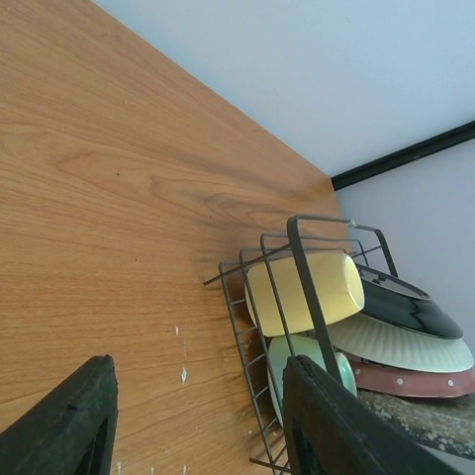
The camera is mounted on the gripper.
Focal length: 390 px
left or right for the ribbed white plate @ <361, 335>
The answer is right.
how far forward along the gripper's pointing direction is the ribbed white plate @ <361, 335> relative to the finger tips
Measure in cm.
Around 29.8 centimetres to go.
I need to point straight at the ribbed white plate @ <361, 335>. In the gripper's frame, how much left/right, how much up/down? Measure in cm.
The gripper should go 19.6 centimetres right and 22.5 centimetres down.
